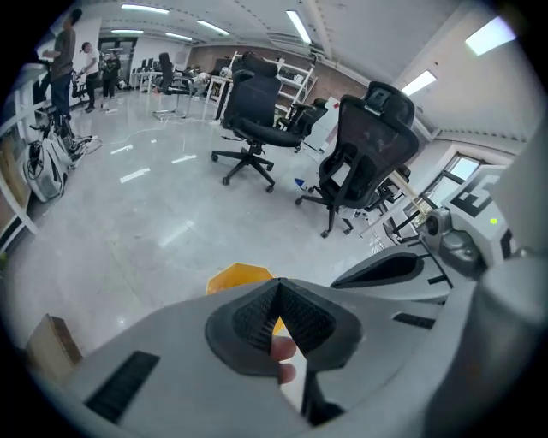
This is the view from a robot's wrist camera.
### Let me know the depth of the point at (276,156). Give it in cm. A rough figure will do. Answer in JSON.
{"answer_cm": 180}

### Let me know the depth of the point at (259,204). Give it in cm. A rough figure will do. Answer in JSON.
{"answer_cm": 98}

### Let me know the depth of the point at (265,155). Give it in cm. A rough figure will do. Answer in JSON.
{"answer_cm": 164}

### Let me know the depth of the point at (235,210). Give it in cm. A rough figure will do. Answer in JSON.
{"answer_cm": 85}

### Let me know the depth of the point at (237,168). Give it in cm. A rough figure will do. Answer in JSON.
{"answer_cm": 97}

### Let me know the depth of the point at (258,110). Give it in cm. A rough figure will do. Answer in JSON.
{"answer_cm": 100}

